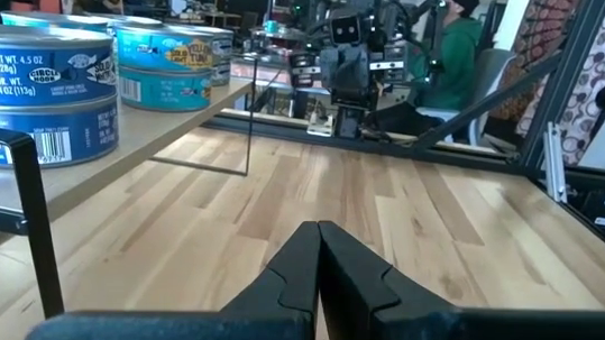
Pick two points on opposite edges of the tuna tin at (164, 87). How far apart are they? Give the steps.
True span ≈ 3.2 cm
Opposite edges: (164, 110), (165, 73)
Apparent span = √((165 - 164)² + (110 - 73)²) = 37 px
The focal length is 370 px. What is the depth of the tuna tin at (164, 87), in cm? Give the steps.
Depth = focal length · true span / apparent span = 370 · 3.2 / 37 = 32.0 cm
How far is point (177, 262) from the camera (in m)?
0.36
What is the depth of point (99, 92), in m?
0.20
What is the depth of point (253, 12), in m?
3.94
